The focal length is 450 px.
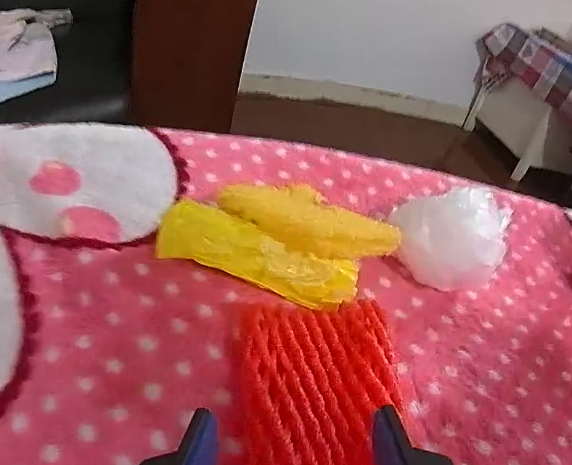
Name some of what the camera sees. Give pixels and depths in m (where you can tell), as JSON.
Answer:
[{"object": "yellow foam net", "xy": [308, 223]}, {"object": "crumpled white plastic bag", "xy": [450, 239], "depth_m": 0.210}, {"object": "pink dotted blanket", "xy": [99, 365], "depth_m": 0.162}, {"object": "orange foam net", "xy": [313, 408]}, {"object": "yellow wrapper", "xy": [258, 256], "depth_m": 0.197}]

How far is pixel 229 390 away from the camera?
166 millimetres

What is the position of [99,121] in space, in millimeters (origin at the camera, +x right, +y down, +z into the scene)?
(-288, -181, 645)

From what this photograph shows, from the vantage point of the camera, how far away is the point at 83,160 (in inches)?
9.82

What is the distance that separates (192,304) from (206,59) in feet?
1.893

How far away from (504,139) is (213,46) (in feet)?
4.605

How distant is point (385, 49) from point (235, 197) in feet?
5.048

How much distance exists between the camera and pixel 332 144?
4.634ft

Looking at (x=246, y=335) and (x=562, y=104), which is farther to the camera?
(x=562, y=104)

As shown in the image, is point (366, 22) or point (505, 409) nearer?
point (505, 409)

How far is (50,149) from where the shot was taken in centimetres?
25.0

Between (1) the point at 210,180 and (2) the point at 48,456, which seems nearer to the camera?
(2) the point at 48,456

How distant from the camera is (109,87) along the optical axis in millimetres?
665

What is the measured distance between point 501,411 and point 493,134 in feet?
6.074

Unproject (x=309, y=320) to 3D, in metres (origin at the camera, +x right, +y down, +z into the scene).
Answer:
(0.010, 0.036, 0.179)

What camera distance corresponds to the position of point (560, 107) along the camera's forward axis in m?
1.314

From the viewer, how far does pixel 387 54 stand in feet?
5.128

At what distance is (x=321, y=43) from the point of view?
1.479 meters
